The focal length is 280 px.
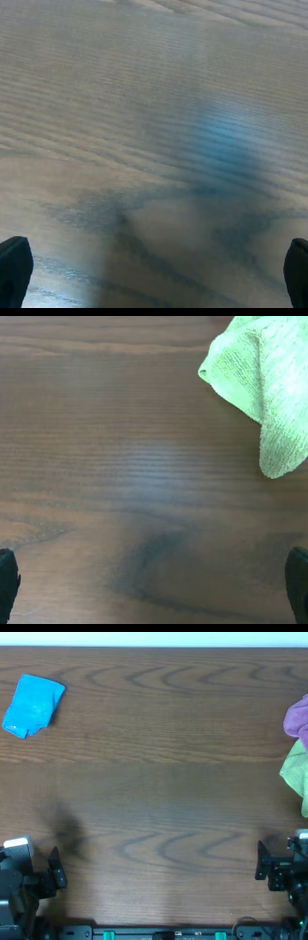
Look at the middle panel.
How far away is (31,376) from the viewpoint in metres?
0.265

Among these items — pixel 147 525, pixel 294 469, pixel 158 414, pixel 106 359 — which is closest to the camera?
pixel 147 525

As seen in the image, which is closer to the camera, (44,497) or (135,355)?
(44,497)

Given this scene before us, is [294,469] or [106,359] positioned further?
[106,359]

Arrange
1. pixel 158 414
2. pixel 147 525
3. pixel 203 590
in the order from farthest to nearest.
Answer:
pixel 158 414
pixel 147 525
pixel 203 590

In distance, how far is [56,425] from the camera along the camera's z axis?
23.6 cm

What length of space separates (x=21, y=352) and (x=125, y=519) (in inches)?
8.41

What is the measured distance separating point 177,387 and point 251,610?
189 mm

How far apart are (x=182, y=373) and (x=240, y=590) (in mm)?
193

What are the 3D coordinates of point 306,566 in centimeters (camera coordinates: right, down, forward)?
(4.6, 2.9, 8.3)

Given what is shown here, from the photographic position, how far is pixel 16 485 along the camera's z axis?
0.682 ft

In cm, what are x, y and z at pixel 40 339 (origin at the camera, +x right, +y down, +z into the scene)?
(-12.2, -14.0, 29.2)

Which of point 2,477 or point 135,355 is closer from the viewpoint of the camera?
point 2,477

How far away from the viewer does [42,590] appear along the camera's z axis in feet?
0.567

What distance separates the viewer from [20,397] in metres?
0.252

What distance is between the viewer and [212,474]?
0.703 feet

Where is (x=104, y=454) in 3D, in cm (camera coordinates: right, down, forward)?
(-4.0, -1.3, 22.2)

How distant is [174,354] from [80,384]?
101 mm

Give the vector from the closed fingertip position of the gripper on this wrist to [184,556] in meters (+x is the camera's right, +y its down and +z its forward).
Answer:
(0.023, 0.023, 0.089)

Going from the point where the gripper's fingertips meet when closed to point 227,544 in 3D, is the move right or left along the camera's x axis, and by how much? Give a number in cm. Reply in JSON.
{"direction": "right", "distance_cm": 5.2}

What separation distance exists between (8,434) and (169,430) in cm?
13.7

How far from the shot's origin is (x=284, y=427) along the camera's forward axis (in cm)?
19.0

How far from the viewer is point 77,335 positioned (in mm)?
295

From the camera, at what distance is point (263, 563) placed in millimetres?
182

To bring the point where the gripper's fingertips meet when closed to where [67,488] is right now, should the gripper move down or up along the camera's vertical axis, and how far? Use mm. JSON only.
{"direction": "up", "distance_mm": 21}

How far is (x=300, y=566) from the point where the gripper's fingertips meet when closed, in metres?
0.049

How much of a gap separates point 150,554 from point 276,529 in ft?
0.293
